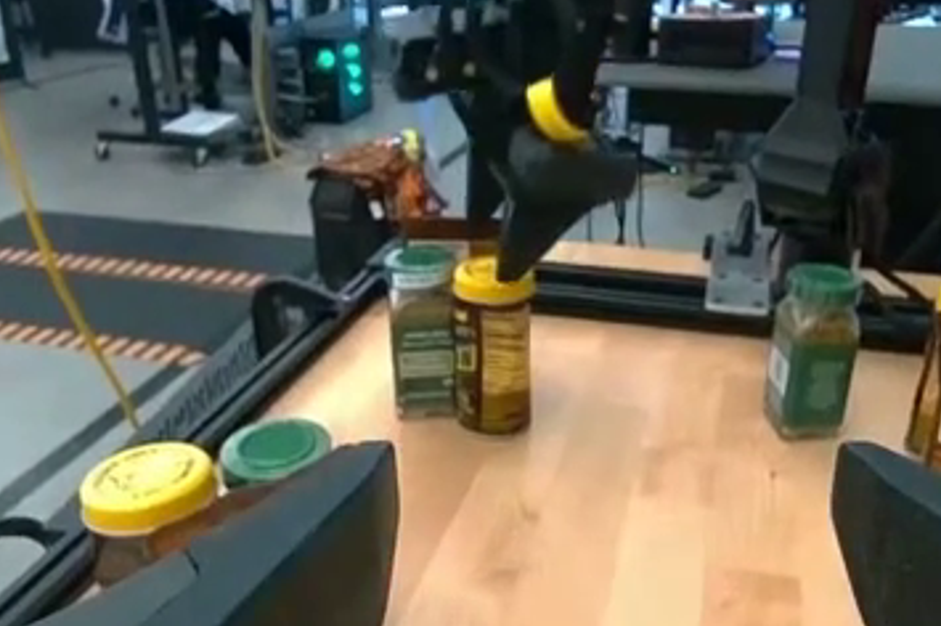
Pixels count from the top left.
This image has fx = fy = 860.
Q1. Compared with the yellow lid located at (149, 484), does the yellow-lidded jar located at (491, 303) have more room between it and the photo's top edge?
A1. no

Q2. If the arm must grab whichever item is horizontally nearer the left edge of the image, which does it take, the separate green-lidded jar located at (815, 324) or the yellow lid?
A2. the yellow lid

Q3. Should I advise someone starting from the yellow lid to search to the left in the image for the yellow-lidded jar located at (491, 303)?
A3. no

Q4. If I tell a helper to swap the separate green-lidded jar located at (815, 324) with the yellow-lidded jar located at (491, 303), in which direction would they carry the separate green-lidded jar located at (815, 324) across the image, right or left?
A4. left

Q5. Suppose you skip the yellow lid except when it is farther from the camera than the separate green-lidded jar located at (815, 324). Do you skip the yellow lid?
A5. yes

